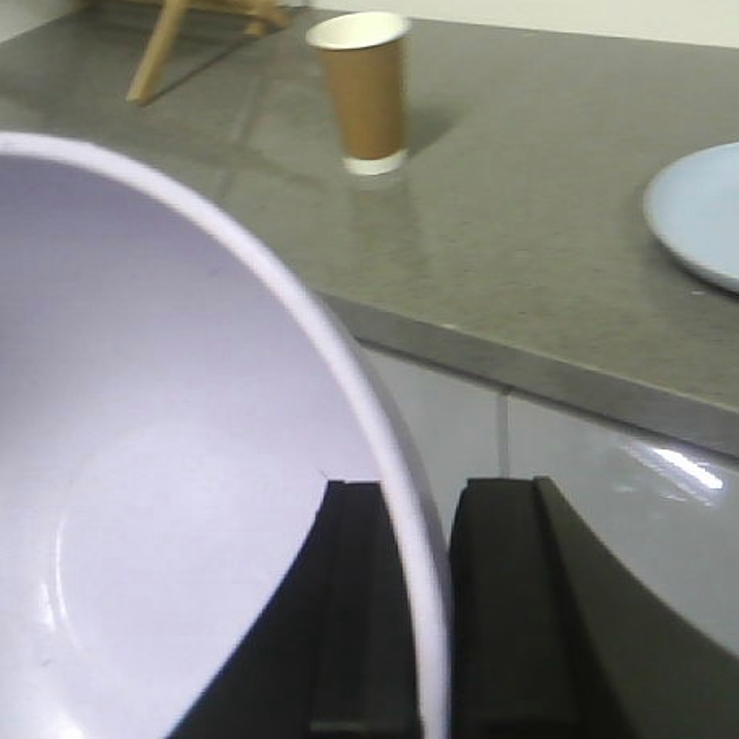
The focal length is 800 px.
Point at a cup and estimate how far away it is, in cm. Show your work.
Location: (371, 117)
Opposite edges: (357, 13), (357, 173)
Apparent span = 173 - 13 = 160 px
Actual span ≈ 15.2 cm
Distance from the camera = focal length · actual span / apparent span = 800 · 15.2 / 160 = 76.0 cm
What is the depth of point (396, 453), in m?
0.096
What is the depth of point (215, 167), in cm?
83.4
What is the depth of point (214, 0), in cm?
110.0
